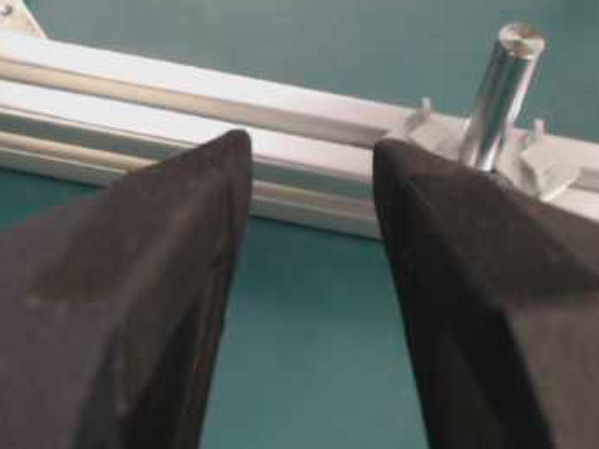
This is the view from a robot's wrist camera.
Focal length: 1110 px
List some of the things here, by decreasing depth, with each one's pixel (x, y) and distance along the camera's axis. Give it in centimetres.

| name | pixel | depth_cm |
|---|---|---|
| white plastic clip | [424, 127] | 33.1 |
| white plastic clip | [530, 160] | 32.7 |
| silver metal rod | [511, 67] | 29.1 |

